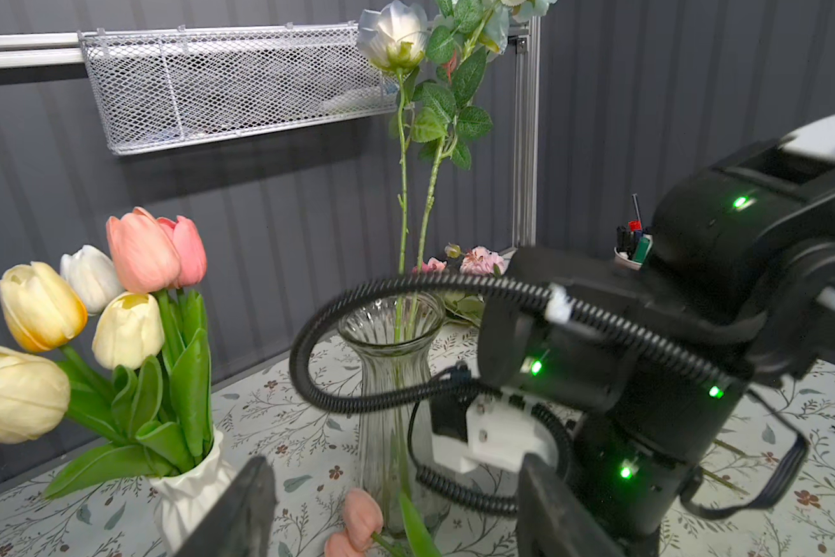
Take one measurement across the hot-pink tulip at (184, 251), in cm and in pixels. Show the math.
Real size: about 4.1 cm
Opposite edges: (177, 219), (193, 285)
Size in pixels = sqrt((193 - 177)^2 + (285 - 219)^2) = 68 px
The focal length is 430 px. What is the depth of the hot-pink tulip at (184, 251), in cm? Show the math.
Depth = focal length * real size / size in pixels = 430 * 4.1 / 68 = 25.9 cm
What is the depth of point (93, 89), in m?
0.45
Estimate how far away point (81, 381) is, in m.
0.25
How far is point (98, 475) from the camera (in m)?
0.24
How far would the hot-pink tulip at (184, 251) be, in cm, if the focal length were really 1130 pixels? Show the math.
Depth = focal length * real size / size in pixels = 1130 * 4.1 / 68 = 68.1 cm
